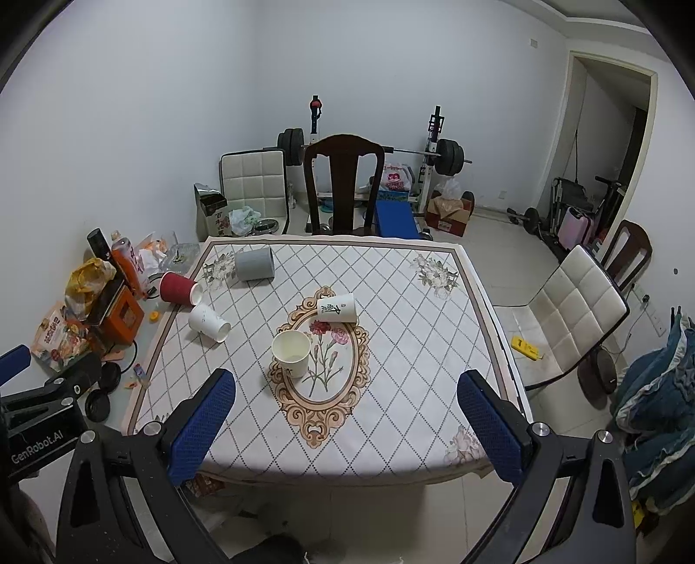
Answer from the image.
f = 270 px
how far the dark wooden chair near 343,187 from the white paper cup near 291,352
[inches] Roughly is fine. Return JSON. -> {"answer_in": 43}
Judging from the image, how far is the table near 413,347 from the white chair near 574,313, in inches? Roughly is fine. Return JSON. -> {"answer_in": 33}
Please tell me the depth of the white paper cup near 291,352 as seen from the camera. [inches] Roughly is fine. Return JSON. -> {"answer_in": 20}
How far is the dark wooden chair near 343,187 from me, looking through this camera, in inches? Roughly is fine. Return JSON. -> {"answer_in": 53}
